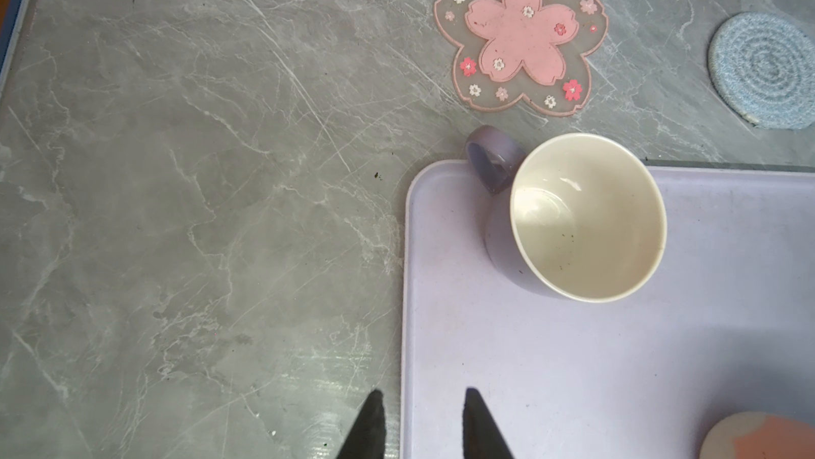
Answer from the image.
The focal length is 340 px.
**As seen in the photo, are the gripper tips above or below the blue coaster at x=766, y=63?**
Below.

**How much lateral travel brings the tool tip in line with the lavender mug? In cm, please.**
right by 11.9

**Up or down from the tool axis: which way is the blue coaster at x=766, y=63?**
up

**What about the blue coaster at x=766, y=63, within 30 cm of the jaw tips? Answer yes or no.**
No.

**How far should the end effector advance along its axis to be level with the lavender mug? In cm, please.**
16.9

